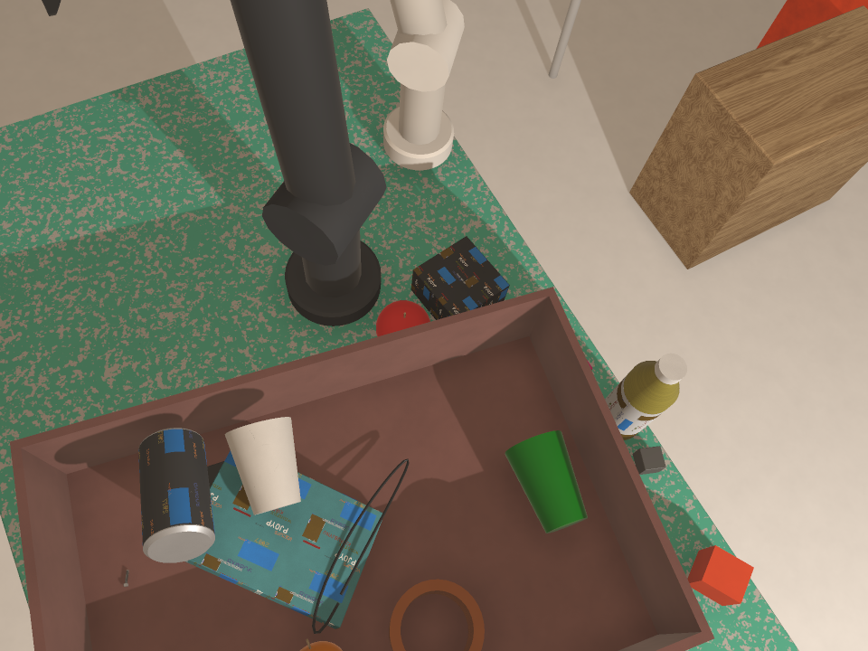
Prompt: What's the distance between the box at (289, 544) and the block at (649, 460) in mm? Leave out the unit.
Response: 429

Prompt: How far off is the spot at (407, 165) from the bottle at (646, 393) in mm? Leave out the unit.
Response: 479

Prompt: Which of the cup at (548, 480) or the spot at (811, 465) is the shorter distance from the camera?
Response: cup at (548, 480)

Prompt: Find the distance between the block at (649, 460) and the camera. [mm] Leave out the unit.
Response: 856

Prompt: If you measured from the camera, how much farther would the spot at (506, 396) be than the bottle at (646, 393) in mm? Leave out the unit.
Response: 132

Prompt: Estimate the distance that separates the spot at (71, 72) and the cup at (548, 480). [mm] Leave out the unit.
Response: 2040

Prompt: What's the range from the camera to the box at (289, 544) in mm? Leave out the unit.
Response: 759

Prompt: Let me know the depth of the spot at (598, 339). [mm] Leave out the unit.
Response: 1911

